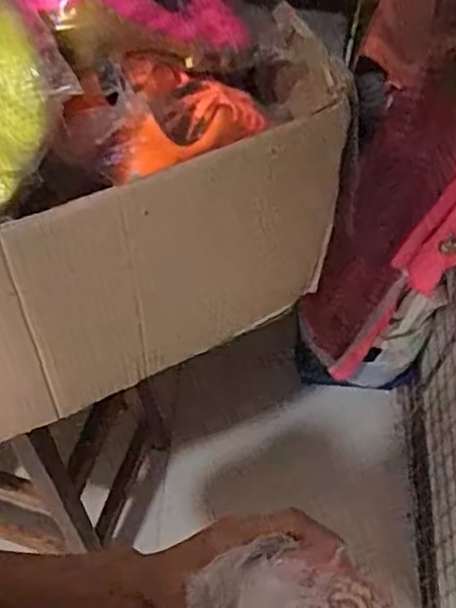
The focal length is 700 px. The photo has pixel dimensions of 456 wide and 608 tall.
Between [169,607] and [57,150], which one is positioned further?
[57,150]

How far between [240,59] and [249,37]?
23mm

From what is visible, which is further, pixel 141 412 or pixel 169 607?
pixel 141 412

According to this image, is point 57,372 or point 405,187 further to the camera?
point 405,187

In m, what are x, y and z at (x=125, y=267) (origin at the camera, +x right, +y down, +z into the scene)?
(-0.093, -0.032, 0.644)

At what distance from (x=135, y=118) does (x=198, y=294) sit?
0.187 metres

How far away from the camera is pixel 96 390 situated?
2.453 feet

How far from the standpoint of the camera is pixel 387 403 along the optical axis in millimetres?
1669

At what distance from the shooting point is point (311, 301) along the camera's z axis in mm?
1538

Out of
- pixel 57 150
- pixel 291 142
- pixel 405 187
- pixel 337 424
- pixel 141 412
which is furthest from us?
pixel 337 424

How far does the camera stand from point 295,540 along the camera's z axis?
13.07 inches

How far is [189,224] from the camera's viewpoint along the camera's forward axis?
2.161 ft

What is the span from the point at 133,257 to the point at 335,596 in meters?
0.403

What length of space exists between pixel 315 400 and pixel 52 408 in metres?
1.080

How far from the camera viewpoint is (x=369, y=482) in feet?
5.575

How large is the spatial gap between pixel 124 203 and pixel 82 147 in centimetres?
5.7

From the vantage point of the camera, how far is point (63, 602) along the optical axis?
39.7 centimetres

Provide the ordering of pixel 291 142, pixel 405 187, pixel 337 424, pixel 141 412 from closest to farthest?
1. pixel 291 142
2. pixel 405 187
3. pixel 141 412
4. pixel 337 424

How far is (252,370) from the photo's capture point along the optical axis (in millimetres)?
1710

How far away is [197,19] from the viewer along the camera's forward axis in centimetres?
66.4

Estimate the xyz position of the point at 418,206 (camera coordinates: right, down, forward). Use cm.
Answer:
(34.0, -17.0, 130.4)

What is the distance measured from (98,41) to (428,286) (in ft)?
2.357

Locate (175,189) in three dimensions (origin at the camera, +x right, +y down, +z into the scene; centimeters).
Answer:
(-4.6, -9.8, 62.8)
